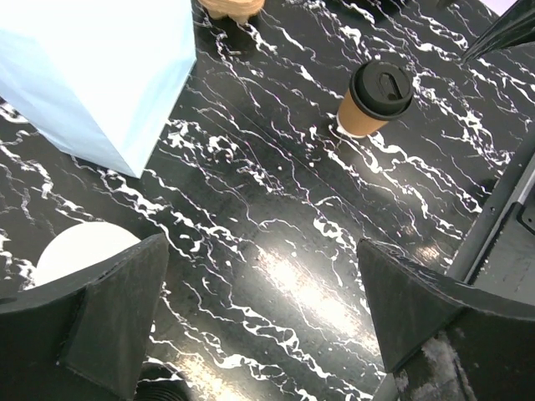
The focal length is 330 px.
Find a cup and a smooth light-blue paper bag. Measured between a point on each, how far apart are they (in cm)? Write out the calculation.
Cup: pixel (378, 98), depth ~ 41.0 cm
Smooth light-blue paper bag: pixel (95, 70), depth ~ 25.2 cm
Offset across the image ~ 27.5 cm
Depth offset = 41.0 - 25.2 = 15.8 cm
Distance = sqrt(offset across the image**2 + depth offset**2) = sqrt(27.5**2 + 15.8**2) = 31.7 cm
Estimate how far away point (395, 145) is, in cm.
52.1
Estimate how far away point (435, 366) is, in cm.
8.3
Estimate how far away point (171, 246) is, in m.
0.429
